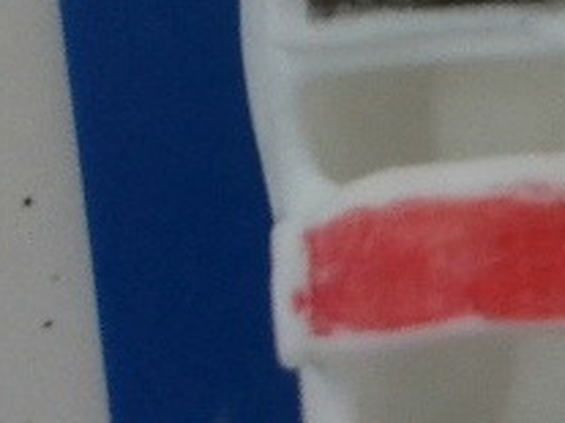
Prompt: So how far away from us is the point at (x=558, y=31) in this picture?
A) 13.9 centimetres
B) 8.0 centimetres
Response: B

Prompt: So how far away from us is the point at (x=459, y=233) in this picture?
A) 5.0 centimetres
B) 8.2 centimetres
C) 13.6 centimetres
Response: B

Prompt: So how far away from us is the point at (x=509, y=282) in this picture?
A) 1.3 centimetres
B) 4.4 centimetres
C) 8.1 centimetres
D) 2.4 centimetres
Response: C

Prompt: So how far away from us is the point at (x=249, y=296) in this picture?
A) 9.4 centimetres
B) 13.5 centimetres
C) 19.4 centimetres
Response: B

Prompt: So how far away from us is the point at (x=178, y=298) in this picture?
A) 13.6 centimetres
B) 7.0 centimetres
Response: A

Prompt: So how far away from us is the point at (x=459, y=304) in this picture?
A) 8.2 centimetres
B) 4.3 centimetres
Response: A

